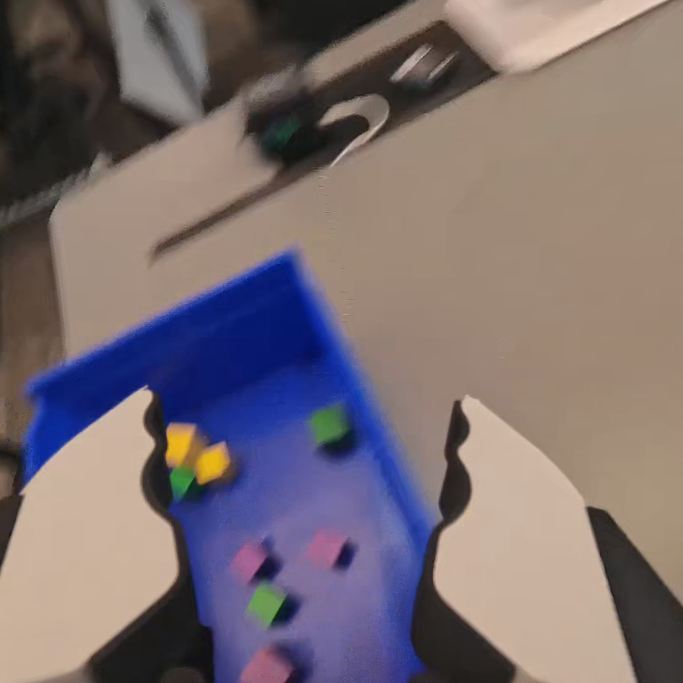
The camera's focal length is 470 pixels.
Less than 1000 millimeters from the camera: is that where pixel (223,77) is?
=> No.
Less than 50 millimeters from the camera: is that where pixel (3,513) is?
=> No.
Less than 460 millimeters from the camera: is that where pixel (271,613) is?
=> Yes.
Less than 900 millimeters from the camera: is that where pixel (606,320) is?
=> Yes.
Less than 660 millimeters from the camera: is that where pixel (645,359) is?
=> Yes.
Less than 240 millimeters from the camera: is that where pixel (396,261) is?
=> No.
